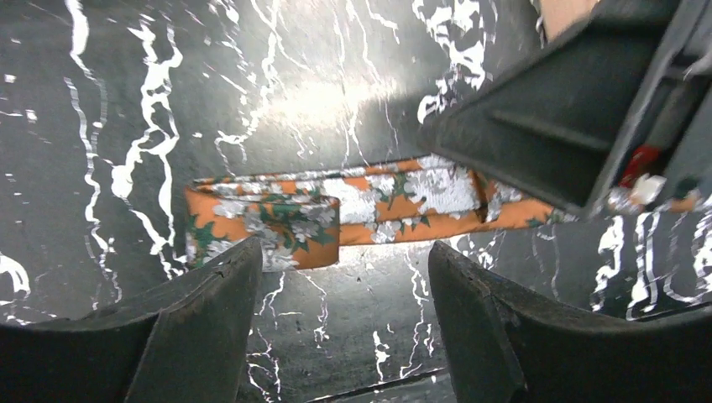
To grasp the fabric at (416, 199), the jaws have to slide right.
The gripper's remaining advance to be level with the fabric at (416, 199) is 0.086 meters.
